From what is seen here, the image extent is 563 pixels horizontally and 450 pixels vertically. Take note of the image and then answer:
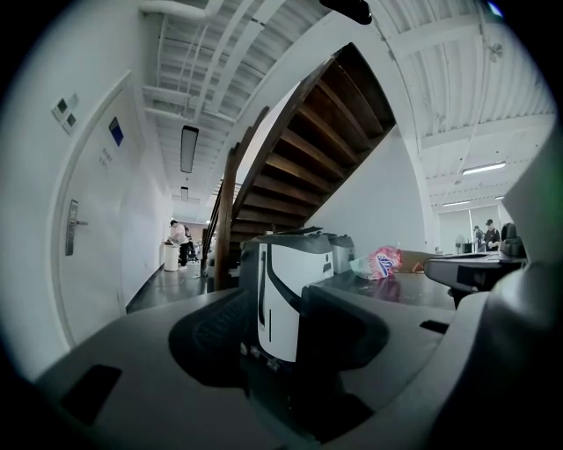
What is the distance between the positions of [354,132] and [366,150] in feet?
1.47

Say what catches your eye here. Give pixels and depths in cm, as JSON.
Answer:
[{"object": "staircase", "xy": [325, 149], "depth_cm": 149.3}, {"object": "white bin", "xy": [169, 257], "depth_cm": 362.8}, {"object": "person", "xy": [178, 232], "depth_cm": 418.9}]

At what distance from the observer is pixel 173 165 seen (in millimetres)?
2571

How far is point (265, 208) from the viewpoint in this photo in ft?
6.08

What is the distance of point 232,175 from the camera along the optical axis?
6.112 feet

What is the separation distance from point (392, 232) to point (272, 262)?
147.6 centimetres

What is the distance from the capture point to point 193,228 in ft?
16.41

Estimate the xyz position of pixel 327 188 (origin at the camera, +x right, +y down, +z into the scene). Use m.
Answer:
(0.709, -0.499, 1.944)

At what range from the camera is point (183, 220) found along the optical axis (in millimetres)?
4783

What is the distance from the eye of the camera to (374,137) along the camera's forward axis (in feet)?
4.90

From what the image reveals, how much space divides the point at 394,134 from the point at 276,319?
98.84 inches

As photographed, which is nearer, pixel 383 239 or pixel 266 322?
pixel 266 322

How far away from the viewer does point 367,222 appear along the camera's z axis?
1577mm

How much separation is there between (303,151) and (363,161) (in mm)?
1051

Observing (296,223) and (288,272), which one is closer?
(288,272)

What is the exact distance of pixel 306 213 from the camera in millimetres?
2319

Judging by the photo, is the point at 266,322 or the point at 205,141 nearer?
the point at 266,322

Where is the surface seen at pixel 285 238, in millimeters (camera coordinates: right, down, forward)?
(29, 117, 888)
